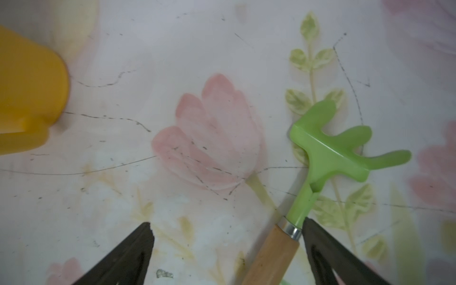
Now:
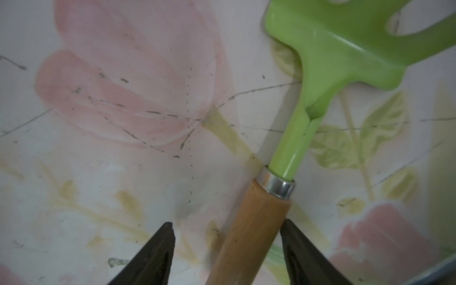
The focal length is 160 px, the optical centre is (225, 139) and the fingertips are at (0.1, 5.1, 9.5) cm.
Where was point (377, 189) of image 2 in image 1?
[359, 248]
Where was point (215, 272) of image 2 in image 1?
out of view
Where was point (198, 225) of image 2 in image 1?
[230, 253]
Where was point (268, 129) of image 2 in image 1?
[287, 192]
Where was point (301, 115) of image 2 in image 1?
[307, 188]
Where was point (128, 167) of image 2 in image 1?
[192, 200]
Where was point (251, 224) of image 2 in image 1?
[272, 253]
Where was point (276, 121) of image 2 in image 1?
[292, 188]
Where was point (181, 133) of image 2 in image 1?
[231, 184]
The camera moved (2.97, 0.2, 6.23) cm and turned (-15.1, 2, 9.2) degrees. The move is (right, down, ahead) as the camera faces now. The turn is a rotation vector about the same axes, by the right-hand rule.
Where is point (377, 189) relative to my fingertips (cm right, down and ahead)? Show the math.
Match in image 1: (359, 248)
Lens distortion: small
Without the rotation = (359, 248) rotated by (15.1, -2, -9.2) degrees = (346, 175)
Disparity in x = 346 - 377 = -31 px
Pixels from centre = 346 - 225 = 121 px
Depth = (focal length · move right - pixels from centre · move ahead) / disparity = (160 · 2.97 - 121 · 6.23) / (-31) = (475.2 - 753.83) / (-31) = -278.63 / (-31) = 9.0 cm
Right of the camera = (x - centre x) · depth / focal length = (377 - 225) · 9.0 / 160 = 8.6 cm
Down from the camera = (y - centre y) · depth / focal length = (189 - 139) · 9.0 / 160 = 2.8 cm
Offset = (right, down, depth) - fingertips = (8.6, 2.8, 9.0) - (0.1, 5.1, 9.5) = (8.5, -2.3, -0.5) cm
If I closed now, would that point be between the fingertips? no
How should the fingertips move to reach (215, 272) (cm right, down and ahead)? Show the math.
Match in image 1: out of view, so can't triangulate
Depth ≈ 9.1 cm
Right of the camera ≈ -0.6 cm
Down from the camera ≈ 7.1 cm
Offset = (right, down, depth) - fingertips = (-0.6, 7.1, 9.1) - (0.1, 5.1, 9.5) = (-0.7, 2.0, -0.4) cm
If I closed now, would that point be between the fingertips? maybe
